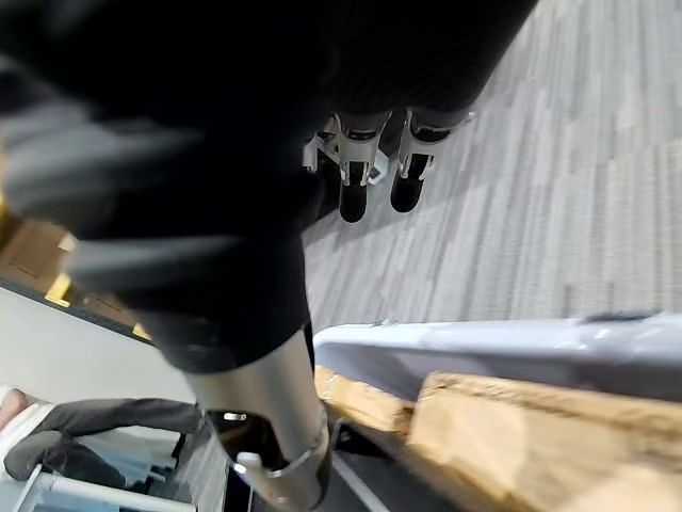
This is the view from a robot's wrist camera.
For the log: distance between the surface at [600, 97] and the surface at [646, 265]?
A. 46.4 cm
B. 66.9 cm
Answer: A
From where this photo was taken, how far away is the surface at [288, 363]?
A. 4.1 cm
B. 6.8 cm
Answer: B
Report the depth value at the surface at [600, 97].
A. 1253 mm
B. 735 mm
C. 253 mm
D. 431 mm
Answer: B
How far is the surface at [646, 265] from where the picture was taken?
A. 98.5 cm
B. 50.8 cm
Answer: B
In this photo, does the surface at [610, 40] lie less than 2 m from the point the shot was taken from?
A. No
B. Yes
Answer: B
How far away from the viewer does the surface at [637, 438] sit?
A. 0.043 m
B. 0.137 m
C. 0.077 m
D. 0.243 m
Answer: C
